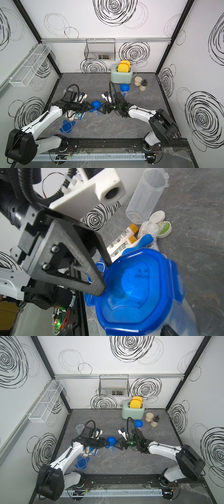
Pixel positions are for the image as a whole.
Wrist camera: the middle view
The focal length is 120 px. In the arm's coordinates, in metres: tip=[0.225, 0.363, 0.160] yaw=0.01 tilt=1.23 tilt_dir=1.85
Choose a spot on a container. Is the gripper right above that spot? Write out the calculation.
Container: pixel (135, 290)
Where the gripper would land: (118, 331)
Error right in the picture ≈ 0.017 m
Error up in the picture ≈ 0.030 m
Picture right, in the arm's axes = (cos(yaw), sin(yaw)) = (cos(0.01), sin(0.01)) = (1.000, 0.010)
Picture up, in the arm's axes = (-sin(yaw), cos(yaw)) = (-0.010, 1.000)
Move = error right × picture right + error up × picture up = 0.017 × (1.000, 0.010) + 0.030 × (-0.010, 1.000) = (0.017, 0.030) m
Goal = tip + move = (0.225, 0.363) + (0.017, 0.030) = (0.242, 0.393) m
Length of the move = √(0.017² + 0.030²) = 0.034 m
Lined up (within 0.02 m)? 0.034 ≥ 0.02, so no
